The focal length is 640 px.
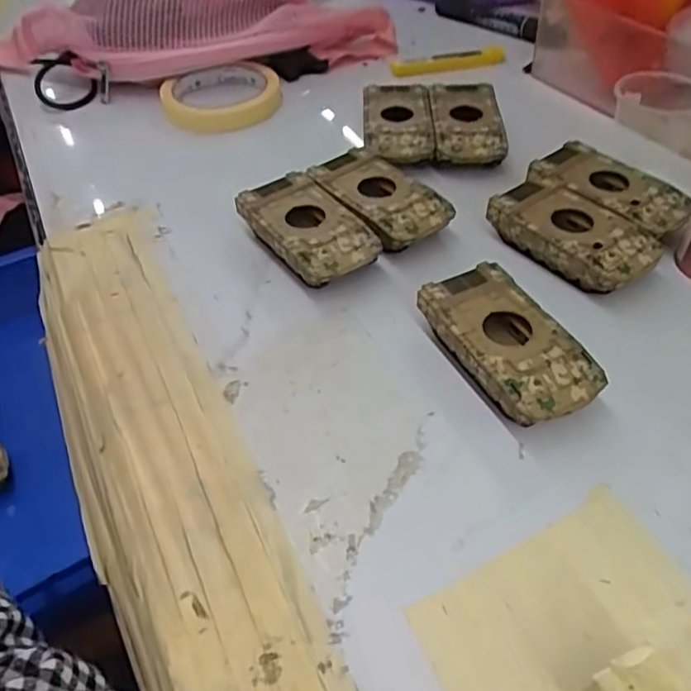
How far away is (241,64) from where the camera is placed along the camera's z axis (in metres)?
0.549

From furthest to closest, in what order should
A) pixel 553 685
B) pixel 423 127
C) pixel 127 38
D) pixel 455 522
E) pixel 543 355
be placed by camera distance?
pixel 127 38 > pixel 423 127 > pixel 543 355 > pixel 455 522 > pixel 553 685

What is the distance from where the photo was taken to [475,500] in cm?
27.9

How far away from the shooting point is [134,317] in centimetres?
35.8

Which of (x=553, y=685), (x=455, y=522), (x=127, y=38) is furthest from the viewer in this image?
(x=127, y=38)

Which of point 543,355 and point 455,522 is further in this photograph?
point 543,355

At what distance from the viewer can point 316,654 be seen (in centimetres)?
23.8

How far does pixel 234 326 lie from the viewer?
0.356 metres

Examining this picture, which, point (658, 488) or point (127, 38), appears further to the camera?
point (127, 38)

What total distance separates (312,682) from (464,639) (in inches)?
2.31

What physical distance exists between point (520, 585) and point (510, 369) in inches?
3.81

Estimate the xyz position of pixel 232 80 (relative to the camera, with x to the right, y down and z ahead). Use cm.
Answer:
(-10.0, -23.4, 56.1)

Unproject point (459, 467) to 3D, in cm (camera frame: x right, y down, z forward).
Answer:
(5.2, 5.6, 29.2)

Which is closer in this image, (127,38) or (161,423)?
(161,423)

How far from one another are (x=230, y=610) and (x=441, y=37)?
0.604 m

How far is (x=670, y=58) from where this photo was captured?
0.435 meters

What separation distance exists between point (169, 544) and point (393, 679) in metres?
0.105

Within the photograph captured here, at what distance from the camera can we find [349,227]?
1.232 ft

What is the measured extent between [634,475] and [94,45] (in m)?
0.519

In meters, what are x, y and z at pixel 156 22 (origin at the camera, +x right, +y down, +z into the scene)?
(-0.170, -0.290, 0.572)

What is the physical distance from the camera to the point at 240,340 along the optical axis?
351 millimetres

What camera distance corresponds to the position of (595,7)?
0.470m

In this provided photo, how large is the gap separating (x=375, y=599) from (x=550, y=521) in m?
0.082
